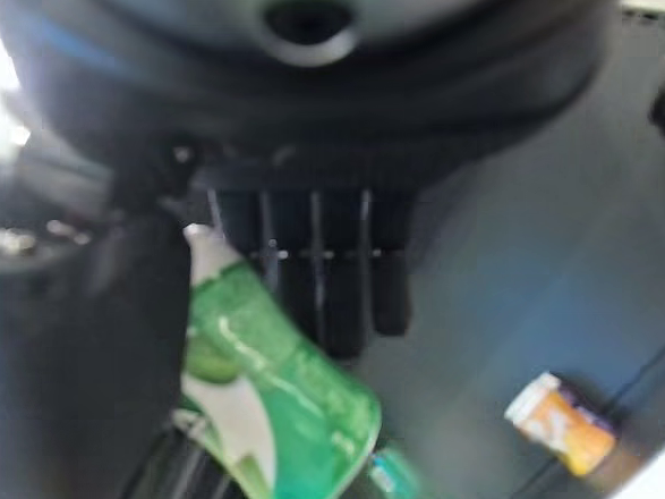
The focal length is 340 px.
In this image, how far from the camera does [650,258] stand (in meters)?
0.341

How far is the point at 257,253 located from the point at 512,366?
41.8cm

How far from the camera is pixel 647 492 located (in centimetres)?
16.5

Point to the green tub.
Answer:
(270, 405)

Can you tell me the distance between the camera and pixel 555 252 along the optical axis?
40.0cm

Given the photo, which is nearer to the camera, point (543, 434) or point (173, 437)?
point (173, 437)

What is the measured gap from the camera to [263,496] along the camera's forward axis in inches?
3.38

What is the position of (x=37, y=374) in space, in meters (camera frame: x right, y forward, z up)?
(-0.043, 0.049, -0.019)

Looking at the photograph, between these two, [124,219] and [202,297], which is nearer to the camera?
[124,219]

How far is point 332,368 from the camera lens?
0.098m

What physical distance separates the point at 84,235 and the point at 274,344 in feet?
0.163

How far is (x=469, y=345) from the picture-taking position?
0.455m

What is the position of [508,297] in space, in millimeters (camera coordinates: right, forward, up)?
(221, 429, -61)

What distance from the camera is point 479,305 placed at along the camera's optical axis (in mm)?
450

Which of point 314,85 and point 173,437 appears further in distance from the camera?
point 173,437

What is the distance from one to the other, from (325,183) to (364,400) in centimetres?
6.4

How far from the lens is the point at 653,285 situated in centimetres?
33.8

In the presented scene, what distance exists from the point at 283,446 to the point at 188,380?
0.030 metres
